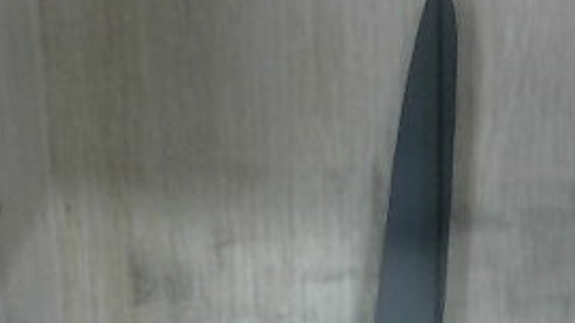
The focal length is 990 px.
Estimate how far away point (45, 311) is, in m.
0.195
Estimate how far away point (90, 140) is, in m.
0.198
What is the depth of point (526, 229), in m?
0.203
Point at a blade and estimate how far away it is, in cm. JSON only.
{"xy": [409, 311], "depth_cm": 20.1}
